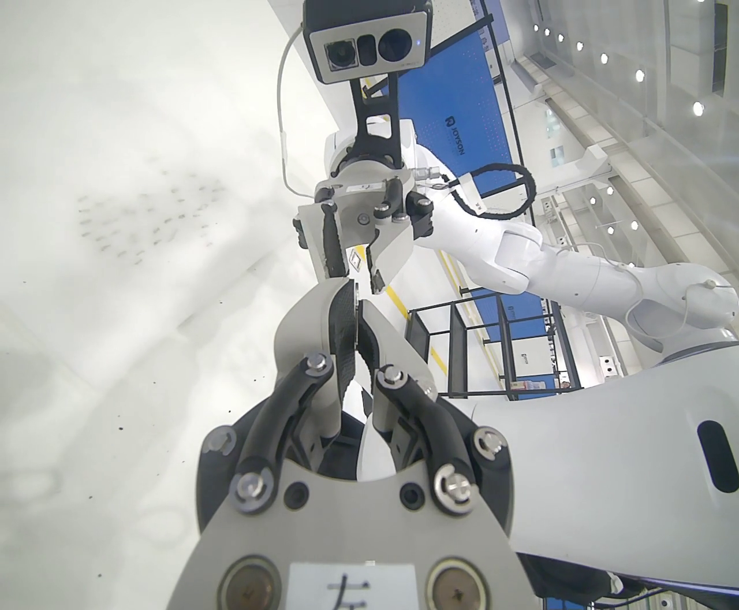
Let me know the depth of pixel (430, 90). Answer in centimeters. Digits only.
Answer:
245
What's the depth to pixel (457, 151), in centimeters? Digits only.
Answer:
280
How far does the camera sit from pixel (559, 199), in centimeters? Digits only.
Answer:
581
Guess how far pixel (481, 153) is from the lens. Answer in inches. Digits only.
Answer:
108
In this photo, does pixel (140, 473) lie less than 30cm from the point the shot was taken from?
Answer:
Yes
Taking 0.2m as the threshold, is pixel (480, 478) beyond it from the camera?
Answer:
No
